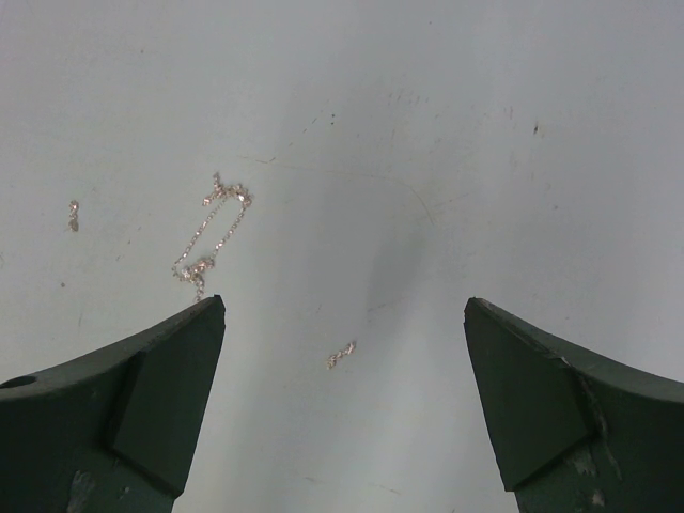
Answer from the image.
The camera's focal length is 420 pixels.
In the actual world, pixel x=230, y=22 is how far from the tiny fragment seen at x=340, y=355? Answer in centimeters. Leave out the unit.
29
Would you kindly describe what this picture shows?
The picture shows a light grey, marked surface bearing a thin, shiny chain and a couple of short separate pieces, with two dark gripper fingers visible at the lower left and lower right.
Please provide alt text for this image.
A delicate metallic chain and small loose pieces lie on a pale, scuffed surface before two dark gripper fingers.
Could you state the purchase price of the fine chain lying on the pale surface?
The photo cannot reveal its price.
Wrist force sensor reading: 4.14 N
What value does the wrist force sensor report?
It reports 4.14 N.
